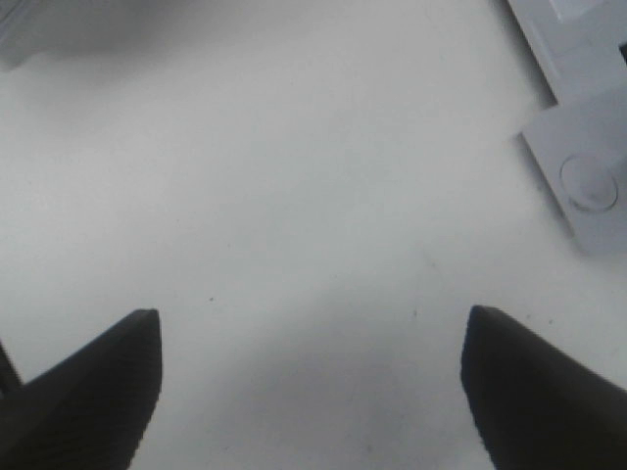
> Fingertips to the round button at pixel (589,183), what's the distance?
About 22 cm from the round button at pixel (589,183).
